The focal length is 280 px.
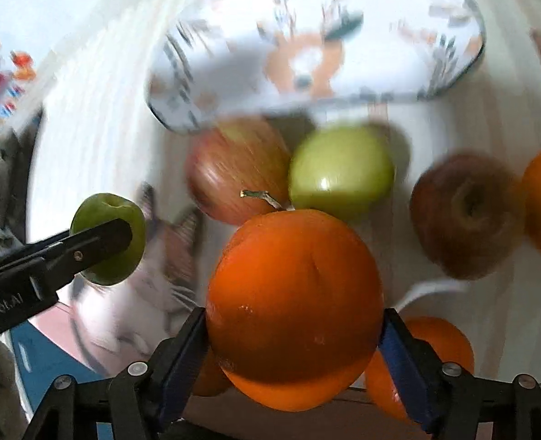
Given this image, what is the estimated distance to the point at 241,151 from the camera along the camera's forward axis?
0.459 feet

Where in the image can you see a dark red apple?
[467,213]

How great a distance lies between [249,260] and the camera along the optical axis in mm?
93

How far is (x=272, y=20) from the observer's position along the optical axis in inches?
7.70

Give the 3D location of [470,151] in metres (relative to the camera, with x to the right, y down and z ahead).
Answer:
(0.117, -0.043, 0.134)

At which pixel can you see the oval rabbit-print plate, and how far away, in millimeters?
(318,37), 176 millimeters

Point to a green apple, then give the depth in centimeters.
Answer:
(341,170), 12.2 centimeters

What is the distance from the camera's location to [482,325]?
0.122 metres

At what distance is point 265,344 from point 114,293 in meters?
0.239

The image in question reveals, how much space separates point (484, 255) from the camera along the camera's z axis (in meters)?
0.089

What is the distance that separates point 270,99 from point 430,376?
0.184 meters

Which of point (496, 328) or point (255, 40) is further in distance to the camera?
point (255, 40)

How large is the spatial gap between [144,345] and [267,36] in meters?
0.292

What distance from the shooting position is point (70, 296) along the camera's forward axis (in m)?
0.309

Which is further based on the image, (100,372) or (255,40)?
(100,372)

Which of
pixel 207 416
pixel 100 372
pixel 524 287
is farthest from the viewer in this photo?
pixel 100 372

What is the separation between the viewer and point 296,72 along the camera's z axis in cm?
18.0

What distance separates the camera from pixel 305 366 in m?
0.081

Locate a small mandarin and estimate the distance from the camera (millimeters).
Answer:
[451, 342], 104 millimeters

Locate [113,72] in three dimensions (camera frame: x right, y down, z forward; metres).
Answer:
(-0.221, -0.207, 0.311)

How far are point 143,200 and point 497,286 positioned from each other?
0.281 meters
